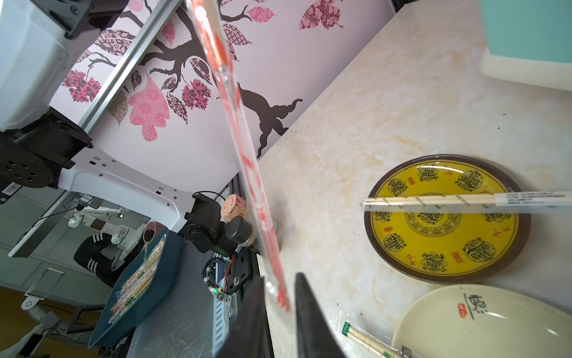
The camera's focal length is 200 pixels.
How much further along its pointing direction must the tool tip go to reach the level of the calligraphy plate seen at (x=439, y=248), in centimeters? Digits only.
9.9
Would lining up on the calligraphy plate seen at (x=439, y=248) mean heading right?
yes
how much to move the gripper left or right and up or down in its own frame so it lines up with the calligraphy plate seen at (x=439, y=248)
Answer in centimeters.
right: 17.4, then down: 7.8
